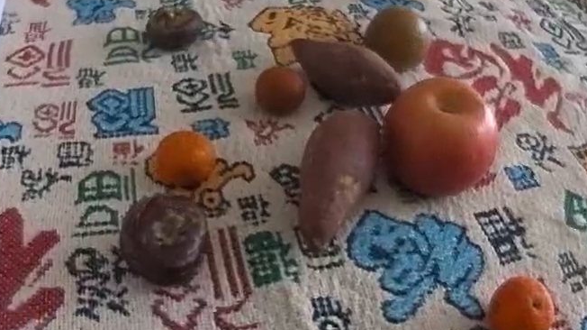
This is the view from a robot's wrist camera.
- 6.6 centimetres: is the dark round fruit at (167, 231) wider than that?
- no
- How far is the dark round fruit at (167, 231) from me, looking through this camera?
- ~25.6 centimetres
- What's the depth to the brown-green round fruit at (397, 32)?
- ~38.2 centimetres
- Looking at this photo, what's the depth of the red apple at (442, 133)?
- ~28.5 centimetres
